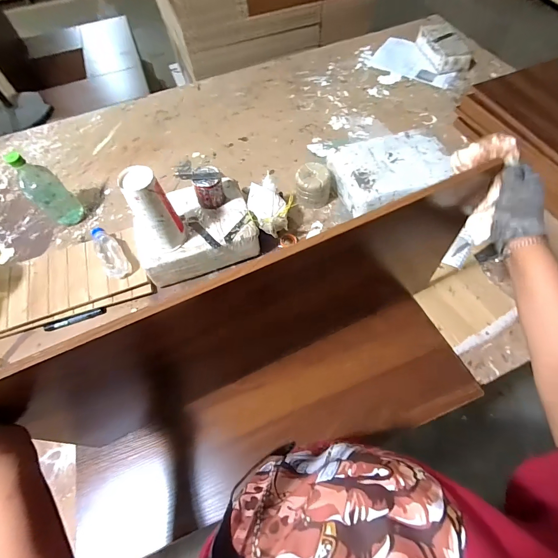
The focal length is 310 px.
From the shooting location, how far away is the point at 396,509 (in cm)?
21.1

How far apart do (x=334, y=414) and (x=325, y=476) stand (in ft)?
1.035

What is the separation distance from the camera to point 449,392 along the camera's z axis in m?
0.551

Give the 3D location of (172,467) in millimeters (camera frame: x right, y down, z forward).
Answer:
(-186, 328, 539)

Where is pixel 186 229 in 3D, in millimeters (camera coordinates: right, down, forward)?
(-207, -111, 696)

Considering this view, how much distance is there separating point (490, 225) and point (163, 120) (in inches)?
40.25

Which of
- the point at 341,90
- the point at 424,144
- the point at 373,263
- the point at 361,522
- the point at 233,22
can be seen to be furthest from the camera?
the point at 233,22

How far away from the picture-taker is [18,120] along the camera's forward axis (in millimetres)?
1725

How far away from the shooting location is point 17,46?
6.384 ft

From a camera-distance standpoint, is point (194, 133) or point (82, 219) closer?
point (82, 219)

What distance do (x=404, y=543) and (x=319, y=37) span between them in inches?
90.44

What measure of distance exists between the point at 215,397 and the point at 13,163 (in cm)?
67.0

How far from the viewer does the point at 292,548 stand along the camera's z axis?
0.688 ft

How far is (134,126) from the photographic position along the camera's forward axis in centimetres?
103.1

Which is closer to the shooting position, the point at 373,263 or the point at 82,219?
the point at 373,263

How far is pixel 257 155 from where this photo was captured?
959mm

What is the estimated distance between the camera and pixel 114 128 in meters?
1.035

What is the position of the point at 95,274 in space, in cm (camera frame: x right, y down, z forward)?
(-43.9, -1.1, 73.8)

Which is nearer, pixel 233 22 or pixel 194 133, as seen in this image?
pixel 194 133

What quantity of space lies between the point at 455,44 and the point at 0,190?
1.647 metres

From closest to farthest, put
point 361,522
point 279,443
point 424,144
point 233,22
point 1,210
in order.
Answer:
point 361,522 → point 279,443 → point 424,144 → point 1,210 → point 233,22

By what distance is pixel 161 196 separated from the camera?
0.578 metres

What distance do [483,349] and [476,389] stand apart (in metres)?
0.092
